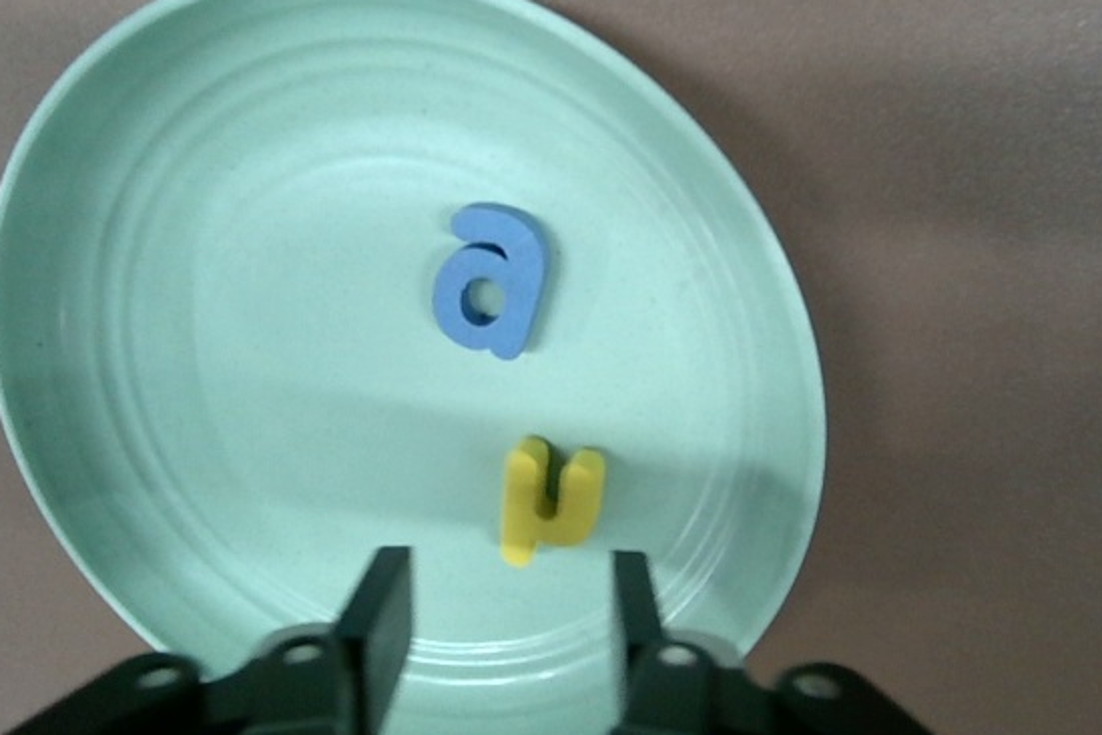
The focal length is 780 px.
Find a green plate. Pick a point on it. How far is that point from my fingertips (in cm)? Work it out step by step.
Where the fingertips would meet: at (509, 616), depth ≈ 16.4 cm
Green plate: at (153, 231), depth ≈ 19.4 cm
Forward = object depth − fingertip depth = 19.4 − 16.4 = 3.0 cm
Right of the fingertips ≈ -9.1 cm
Down from the fingertips ≈ -8.5 cm
Total distance = √(forward² + right² + down²) = √(3.0² + (-9.1)² + (-8.5)²) = 12.8 cm
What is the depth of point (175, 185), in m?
0.19
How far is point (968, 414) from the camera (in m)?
0.18
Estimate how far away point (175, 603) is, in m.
0.22
